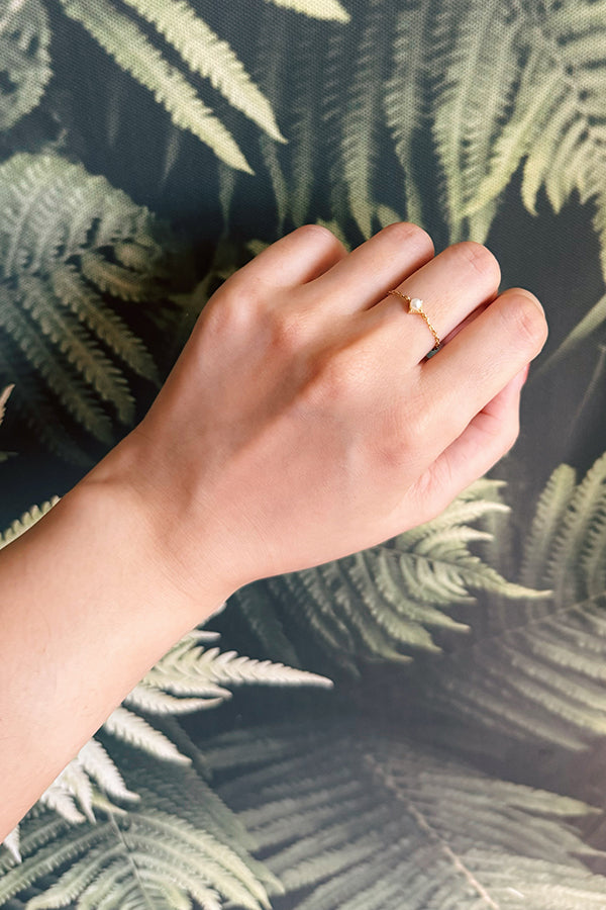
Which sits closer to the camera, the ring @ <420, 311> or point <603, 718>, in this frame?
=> That would be the ring @ <420, 311>.
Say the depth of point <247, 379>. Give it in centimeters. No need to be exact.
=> Roughly 21 cm.
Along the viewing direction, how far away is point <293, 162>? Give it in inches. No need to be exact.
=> I'd say 9 in.
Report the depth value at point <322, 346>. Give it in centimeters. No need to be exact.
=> I'd estimate 21 cm.
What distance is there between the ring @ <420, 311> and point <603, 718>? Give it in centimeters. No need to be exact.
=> roughly 15 cm
